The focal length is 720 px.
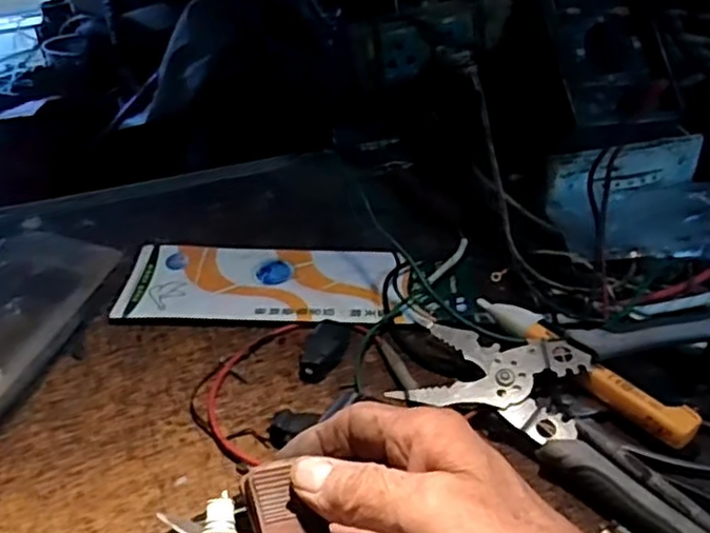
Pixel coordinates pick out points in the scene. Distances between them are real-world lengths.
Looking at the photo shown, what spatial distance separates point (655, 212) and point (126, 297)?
1.279 feet

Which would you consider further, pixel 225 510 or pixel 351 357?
pixel 351 357

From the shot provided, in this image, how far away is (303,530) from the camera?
288 mm

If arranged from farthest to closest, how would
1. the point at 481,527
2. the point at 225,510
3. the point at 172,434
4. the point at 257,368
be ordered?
the point at 257,368 → the point at 172,434 → the point at 225,510 → the point at 481,527

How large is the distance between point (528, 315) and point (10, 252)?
1.152 ft

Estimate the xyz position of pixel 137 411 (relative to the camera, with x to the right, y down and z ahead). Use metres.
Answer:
(-0.129, 0.086, 0.426)

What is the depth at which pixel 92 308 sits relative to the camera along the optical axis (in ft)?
1.634

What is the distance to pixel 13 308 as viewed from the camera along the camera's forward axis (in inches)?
19.95

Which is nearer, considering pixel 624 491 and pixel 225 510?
pixel 225 510

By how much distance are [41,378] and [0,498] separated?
0.283 feet

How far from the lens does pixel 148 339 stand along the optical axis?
1.559 feet

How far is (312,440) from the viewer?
320mm

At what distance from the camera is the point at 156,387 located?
0.441 metres

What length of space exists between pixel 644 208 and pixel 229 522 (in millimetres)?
394

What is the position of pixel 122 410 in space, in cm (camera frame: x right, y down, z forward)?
(-13.8, 8.5, 42.6)

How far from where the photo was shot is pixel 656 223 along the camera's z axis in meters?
0.522

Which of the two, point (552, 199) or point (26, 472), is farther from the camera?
point (552, 199)

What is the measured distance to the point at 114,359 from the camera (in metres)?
0.461

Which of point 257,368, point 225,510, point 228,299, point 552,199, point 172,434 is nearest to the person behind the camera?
point 225,510

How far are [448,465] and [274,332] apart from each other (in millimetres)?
226

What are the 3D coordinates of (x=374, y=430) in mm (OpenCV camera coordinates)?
(8, 69, 304)

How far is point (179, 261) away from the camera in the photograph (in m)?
0.541
